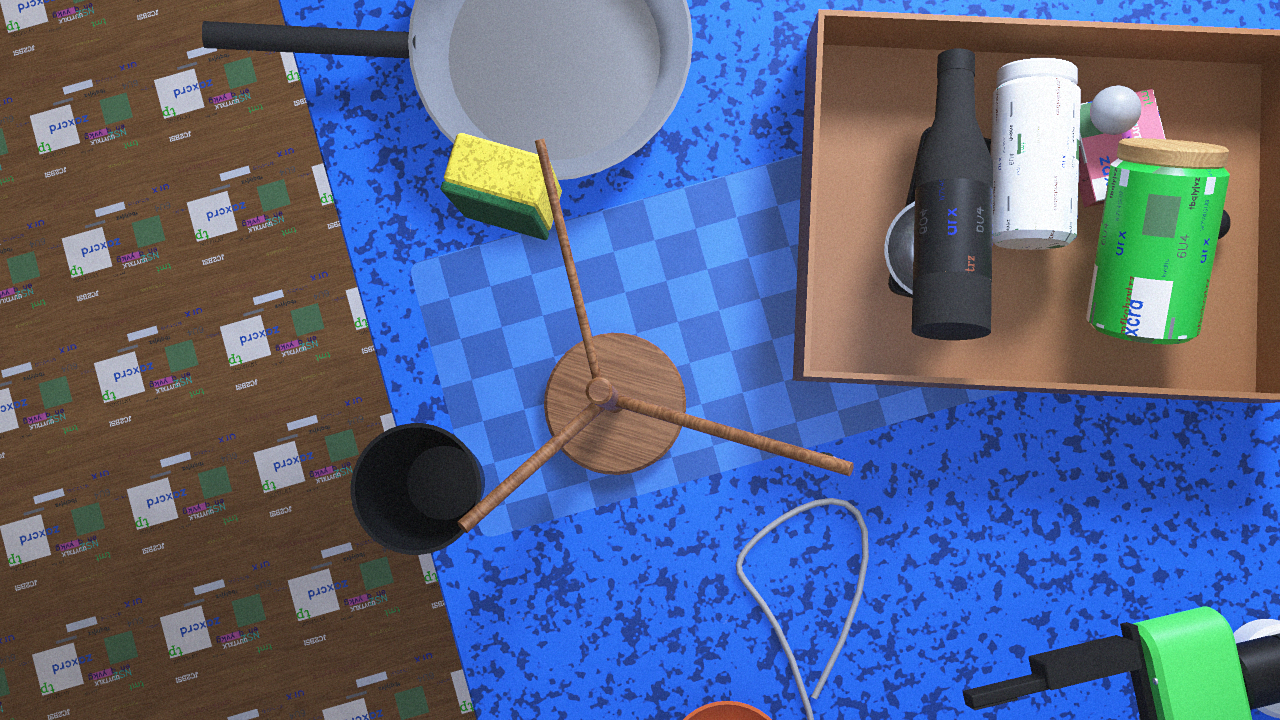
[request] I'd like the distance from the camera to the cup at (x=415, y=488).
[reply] 0.914 metres
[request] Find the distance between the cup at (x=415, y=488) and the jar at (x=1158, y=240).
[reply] 0.605 metres
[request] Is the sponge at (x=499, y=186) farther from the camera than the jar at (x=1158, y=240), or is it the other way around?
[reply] the jar
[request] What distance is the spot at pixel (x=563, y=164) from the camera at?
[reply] 1.020 metres
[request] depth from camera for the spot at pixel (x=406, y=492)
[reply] 0.910 metres
